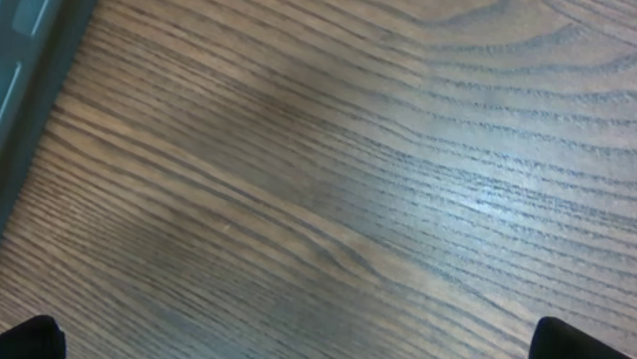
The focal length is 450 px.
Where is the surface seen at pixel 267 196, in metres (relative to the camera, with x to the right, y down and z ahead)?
(-0.023, 0.008, 0.203)

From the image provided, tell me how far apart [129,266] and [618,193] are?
0.220 meters

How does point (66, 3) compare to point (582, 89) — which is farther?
point (582, 89)

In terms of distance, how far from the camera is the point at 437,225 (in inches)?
7.84

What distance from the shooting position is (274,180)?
0.203 metres

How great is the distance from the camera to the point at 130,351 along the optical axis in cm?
20.4

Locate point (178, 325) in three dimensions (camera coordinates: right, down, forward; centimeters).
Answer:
(-6.5, 6.8, 20.3)

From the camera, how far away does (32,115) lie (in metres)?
0.187

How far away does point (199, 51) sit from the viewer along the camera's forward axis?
20.5 centimetres

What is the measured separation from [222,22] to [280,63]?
0.034 meters

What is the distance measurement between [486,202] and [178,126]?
143mm

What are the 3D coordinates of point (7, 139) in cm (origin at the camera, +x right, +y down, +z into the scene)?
(-12.6, -1.6, 17.1)

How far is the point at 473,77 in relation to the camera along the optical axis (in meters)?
0.200

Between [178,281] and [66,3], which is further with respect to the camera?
[178,281]

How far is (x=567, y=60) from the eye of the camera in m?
0.199

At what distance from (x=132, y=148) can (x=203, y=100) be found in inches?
1.62

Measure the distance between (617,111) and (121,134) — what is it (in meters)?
0.221

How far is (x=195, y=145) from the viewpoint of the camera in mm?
205

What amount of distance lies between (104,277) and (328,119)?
0.129 metres

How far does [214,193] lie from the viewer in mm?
204
